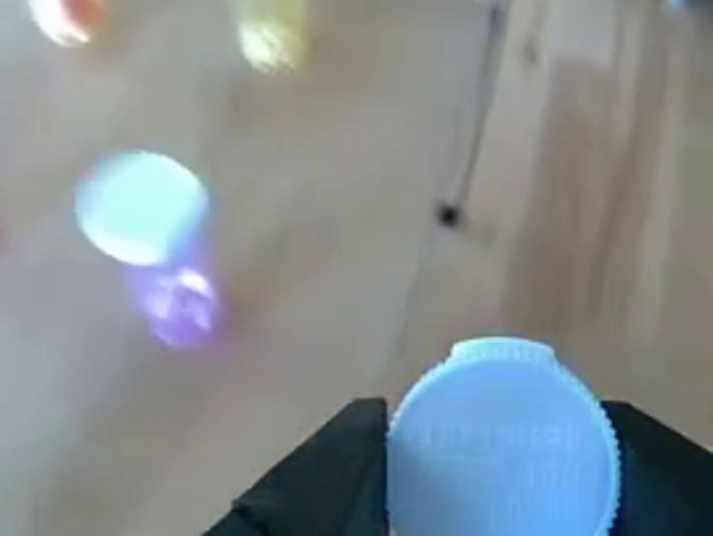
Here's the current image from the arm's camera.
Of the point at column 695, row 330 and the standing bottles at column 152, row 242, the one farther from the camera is the point at column 695, row 330.
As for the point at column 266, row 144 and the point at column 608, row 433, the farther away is the point at column 266, row 144.
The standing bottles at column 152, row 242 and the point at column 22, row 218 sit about 0.090 m from each other.
